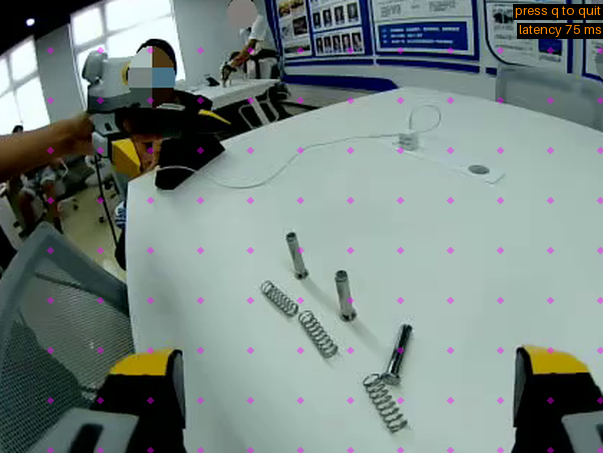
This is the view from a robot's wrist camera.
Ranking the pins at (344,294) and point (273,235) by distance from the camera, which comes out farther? point (273,235)
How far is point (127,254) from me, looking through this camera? 47.5 cm
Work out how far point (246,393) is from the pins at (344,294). 12.9 cm
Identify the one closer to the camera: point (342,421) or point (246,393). point (342,421)
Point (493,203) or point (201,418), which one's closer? point (201,418)
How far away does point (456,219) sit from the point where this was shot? 37.5 cm
